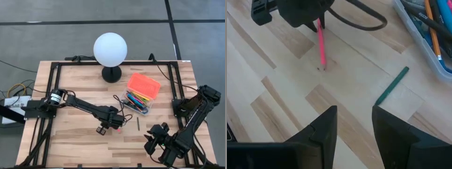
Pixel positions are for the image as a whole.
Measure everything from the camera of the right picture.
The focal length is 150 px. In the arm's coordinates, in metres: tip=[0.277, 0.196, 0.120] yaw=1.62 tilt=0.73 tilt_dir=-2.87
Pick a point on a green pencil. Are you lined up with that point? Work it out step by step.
Green pencil: pixel (391, 85)
Where the gripper would land if it went straight down: (364, 127)
Error right in the image ≈ 0.048 m
Error up in the image ≈ 0.067 m
Image right, in the arm's axes = (cos(yaw), sin(yaw)) = (cos(1.62), sin(1.62)) = (-0.049, 0.999)
Image up, in the arm's axes = (-sin(yaw), cos(yaw)) = (-0.999, -0.049)
Move = error right × image right + error up × image up = 0.048 × (-0.049, 0.999) + 0.067 × (-0.999, -0.049) = (-0.069, 0.045) m
New position = tip + move = (0.277, 0.196) + (-0.069, 0.045) = (0.208, 0.241) m
Length of the move = √((-0.069)² + 0.045²) = 0.082 m
Lined up (within 0.02 m)? 0.082 ≥ 0.02, so no
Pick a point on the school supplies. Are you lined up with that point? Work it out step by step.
School supplies: pixel (446, 23)
Where the gripper would land if it went straight down: (364, 127)
Error right in the image ≈ 0.144 m
Error up in the image ≈ 0.161 m
Image right, in the arm's axes = (cos(yaw), sin(yaw)) = (cos(1.62), sin(1.62)) = (-0.049, 0.999)
Image up, in the arm's axes = (-sin(yaw), cos(yaw)) = (-0.999, -0.049)
Move = error right × image right + error up × image up = 0.144 × (-0.049, 0.999) + 0.161 × (-0.999, -0.049) = (-0.168, 0.136) m
New position = tip + move = (0.277, 0.196) + (-0.168, 0.136) = (0.109, 0.332) m
Length of the move = √((-0.168)² + 0.136²) = 0.216 m
Lined up (within 0.02 m)? 0.216 ≥ 0.02, so no
